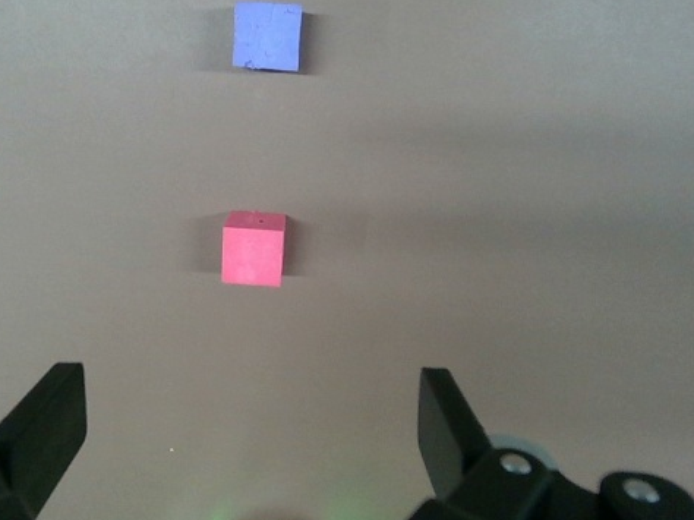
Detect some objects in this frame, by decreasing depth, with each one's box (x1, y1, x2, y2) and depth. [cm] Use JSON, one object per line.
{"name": "pink cube", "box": [221, 211, 287, 287], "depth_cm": 56.2}
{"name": "blue cube", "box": [233, 1, 303, 72], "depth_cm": 51.9}

